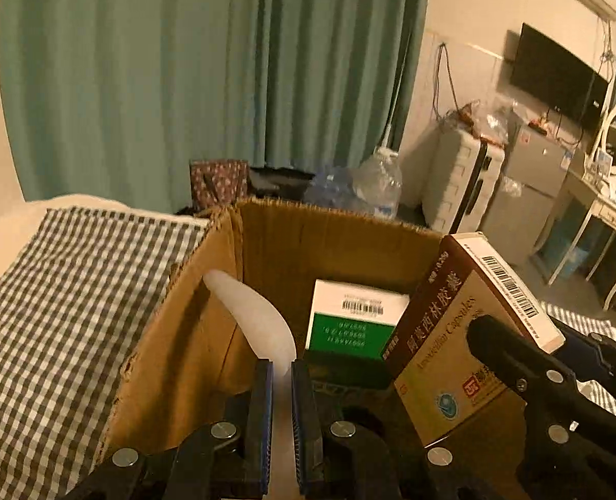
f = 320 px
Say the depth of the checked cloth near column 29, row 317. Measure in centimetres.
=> 27.8 centimetres
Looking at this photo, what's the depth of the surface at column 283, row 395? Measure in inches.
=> 4.3 inches
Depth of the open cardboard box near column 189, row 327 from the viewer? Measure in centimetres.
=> 19.5 centimetres
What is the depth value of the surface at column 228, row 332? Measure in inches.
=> 11.4 inches
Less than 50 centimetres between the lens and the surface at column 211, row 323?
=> yes
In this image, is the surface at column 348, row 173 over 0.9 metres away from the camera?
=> yes
